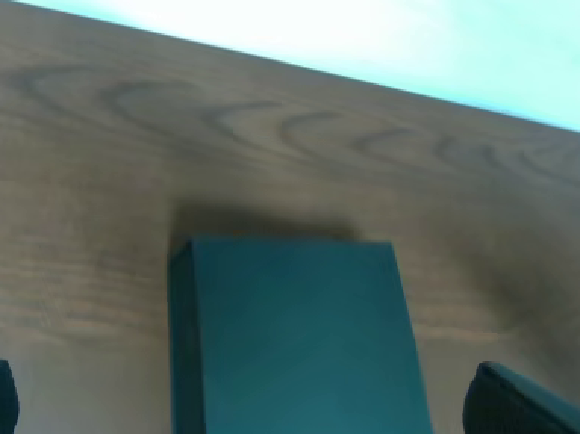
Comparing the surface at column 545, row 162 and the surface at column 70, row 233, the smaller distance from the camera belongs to the surface at column 70, row 233.
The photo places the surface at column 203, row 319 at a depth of 368 mm.
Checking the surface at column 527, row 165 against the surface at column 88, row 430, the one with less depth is the surface at column 88, row 430.
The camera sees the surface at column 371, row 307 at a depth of 446 mm.
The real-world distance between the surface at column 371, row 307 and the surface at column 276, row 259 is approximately 98 mm.
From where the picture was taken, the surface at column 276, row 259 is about 420 mm away.
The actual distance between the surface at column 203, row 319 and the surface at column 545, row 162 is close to 655 mm.
